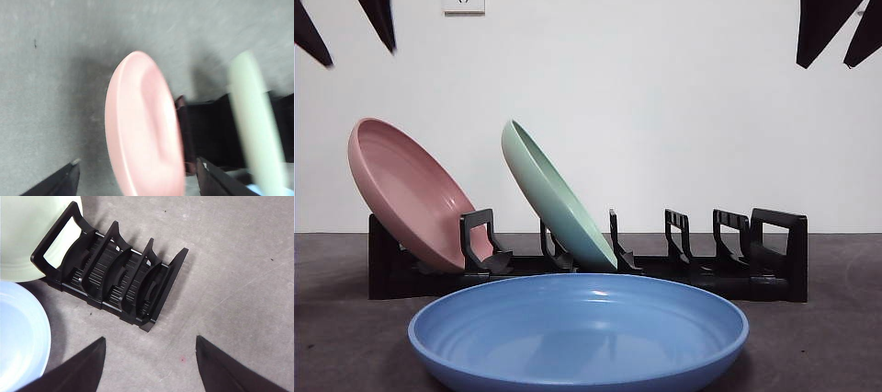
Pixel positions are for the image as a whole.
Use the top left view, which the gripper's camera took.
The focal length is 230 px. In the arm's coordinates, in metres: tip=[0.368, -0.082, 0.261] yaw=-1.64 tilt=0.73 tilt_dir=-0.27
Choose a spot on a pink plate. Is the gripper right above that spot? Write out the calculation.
Pink plate: at (145, 136)
Spot straight below the gripper: (124, 176)
Offset right in the image ≈ 0.036 m
Offset up in the image ≈ 0.057 m
Image right, in the arm's axes = (cos(yaw), sin(yaw)) = (cos(-1.64), sin(-1.64)) = (-0.069, -0.998)
Image up, in the arm's axes = (-sin(yaw), cos(yaw)) = (0.998, -0.069)
Move = offset right × image right + offset up × image up = 0.036 × (-0.069, -0.998) + 0.057 × (0.998, -0.069) = (0.054, -0.040) m
Goal = tip + move = (0.368, -0.082) + (0.054, -0.040) = (0.422, -0.122) m
Length of the move = √(0.054² + (-0.040)²) = 0.067 m
Lined up (within 0.02 m)? 0.067 ≥ 0.02, so no
